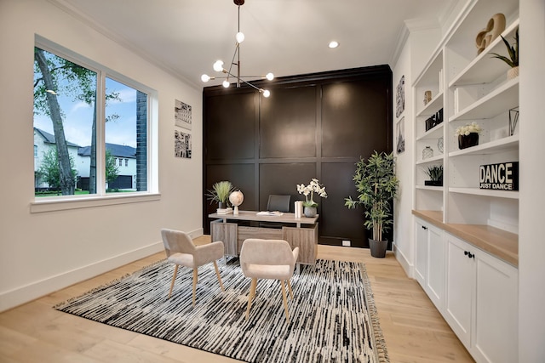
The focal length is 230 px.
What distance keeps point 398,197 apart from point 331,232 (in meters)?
1.38

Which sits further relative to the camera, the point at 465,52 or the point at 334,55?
the point at 334,55

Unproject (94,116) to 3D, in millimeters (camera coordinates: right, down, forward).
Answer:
(-2471, -896, 3176)

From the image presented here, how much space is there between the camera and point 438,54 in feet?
7.18

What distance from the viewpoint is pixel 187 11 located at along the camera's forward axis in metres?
2.76

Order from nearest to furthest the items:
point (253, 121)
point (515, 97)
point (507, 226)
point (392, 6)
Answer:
point (515, 97), point (507, 226), point (392, 6), point (253, 121)

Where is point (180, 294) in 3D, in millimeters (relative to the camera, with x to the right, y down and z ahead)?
(-1004, 1243, 2516)

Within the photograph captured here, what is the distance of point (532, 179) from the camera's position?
1.10m

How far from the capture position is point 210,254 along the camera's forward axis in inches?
94.5

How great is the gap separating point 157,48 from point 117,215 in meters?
2.63

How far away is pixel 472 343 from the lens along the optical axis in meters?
1.53

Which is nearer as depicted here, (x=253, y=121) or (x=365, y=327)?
(x=365, y=327)

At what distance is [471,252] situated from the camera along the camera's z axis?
1574 mm

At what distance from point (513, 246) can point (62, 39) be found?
14.9 ft

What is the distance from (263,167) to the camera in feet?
15.9

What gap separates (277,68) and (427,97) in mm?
2528

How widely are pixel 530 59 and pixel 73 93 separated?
4.26 meters

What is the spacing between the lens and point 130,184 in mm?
3771

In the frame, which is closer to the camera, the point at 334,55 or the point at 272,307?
the point at 272,307

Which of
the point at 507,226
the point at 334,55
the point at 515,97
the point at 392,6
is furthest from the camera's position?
the point at 334,55

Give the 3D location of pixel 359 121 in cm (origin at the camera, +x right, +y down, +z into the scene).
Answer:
(163, -111, 428)

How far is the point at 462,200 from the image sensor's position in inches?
78.7

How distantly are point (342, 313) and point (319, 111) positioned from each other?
3.50 metres
